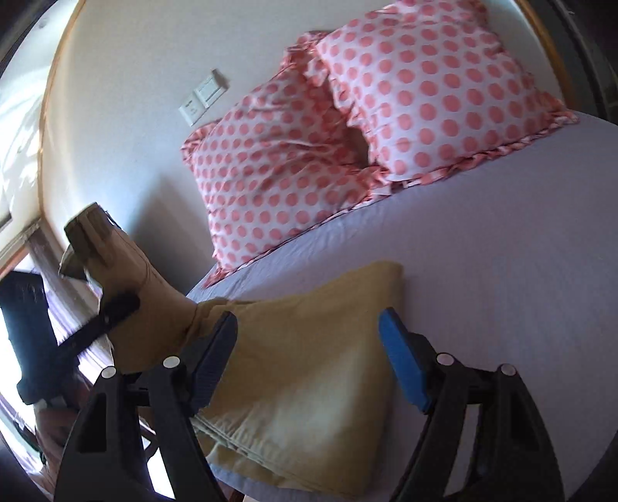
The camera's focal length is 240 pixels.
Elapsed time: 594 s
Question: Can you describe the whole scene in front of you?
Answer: A bed with a grey-lavender sheet fills much of the view, with two pink, red-dotted pillows against a pale wall that has white switch or outlet plates on it. A tan piece of cloth lies on the bed, with one end raised at the left beside a black gripper. More black gripper parts, some with blue tips, reach in from the bottom edge.

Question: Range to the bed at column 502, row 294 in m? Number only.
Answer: 0.128

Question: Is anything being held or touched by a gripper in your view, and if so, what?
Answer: Tan cloth, at the left

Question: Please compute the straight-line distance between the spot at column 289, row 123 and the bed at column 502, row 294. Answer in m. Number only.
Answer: 0.494

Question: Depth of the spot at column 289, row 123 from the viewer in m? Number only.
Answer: 0.466

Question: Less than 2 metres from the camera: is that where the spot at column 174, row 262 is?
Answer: yes

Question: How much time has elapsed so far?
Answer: The elapsed time is 594 seconds.

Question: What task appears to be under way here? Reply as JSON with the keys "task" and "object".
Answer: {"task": "handling or folding cloth on a bed", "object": "tan cloth"}

